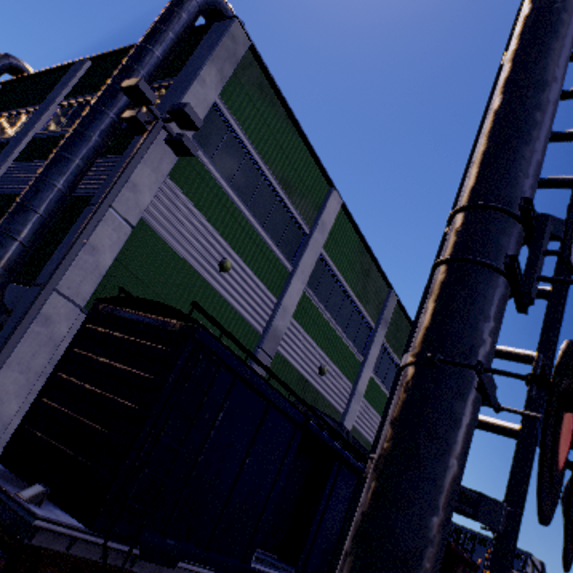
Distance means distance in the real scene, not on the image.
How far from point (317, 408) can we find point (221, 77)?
42.8 feet

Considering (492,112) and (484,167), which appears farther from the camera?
(492,112)

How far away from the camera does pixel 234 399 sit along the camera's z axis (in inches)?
383

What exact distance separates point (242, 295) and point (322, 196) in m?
6.02

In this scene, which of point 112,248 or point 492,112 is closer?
point 492,112

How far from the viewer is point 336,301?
23137 millimetres

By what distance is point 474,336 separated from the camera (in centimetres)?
288

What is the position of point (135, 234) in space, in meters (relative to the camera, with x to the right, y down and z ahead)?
(-4.11, -1.44, 13.54)

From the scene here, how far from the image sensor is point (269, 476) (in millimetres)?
11001

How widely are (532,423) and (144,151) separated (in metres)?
11.2

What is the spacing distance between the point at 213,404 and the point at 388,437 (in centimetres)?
688

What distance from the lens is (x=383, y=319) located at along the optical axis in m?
26.5

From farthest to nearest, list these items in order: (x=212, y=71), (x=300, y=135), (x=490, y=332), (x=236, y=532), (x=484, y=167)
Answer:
(x=300, y=135)
(x=212, y=71)
(x=236, y=532)
(x=484, y=167)
(x=490, y=332)

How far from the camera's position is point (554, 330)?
325 centimetres

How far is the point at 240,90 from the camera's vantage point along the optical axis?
16179 mm

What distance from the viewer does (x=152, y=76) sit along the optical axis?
14200 millimetres

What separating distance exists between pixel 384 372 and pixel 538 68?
25526mm

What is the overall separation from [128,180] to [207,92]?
12.9 feet

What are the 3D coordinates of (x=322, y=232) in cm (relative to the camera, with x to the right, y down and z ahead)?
(141, -224, 2083)

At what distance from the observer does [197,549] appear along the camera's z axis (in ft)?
30.7

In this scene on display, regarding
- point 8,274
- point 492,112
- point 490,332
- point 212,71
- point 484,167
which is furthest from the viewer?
point 212,71

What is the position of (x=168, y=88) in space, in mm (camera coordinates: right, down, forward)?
(-3514, -5904, 14691)

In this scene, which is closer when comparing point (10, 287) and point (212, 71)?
point (10, 287)
